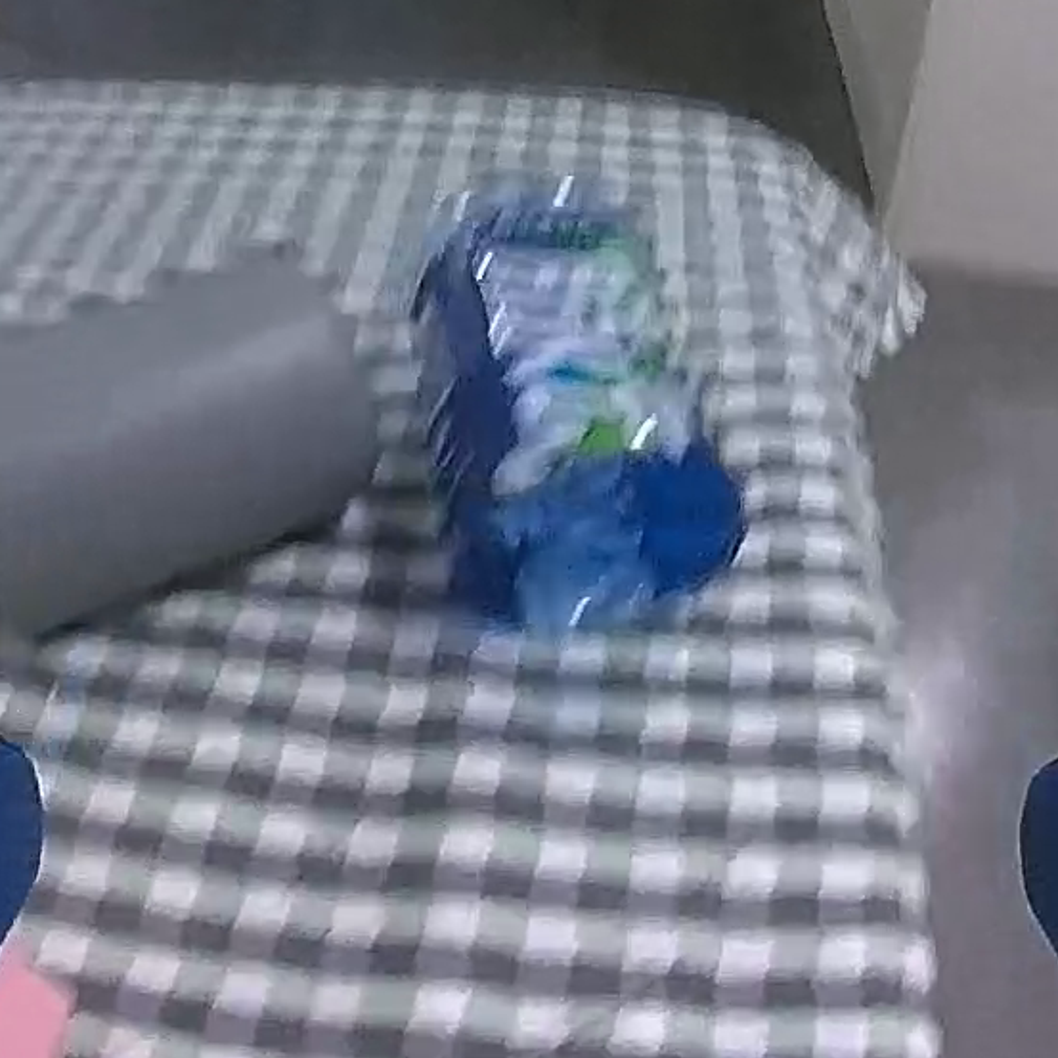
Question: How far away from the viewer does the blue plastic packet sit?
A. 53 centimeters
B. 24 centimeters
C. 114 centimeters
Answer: B

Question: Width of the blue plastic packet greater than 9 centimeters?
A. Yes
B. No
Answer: B

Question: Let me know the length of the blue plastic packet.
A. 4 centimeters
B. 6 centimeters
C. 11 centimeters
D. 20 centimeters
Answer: C

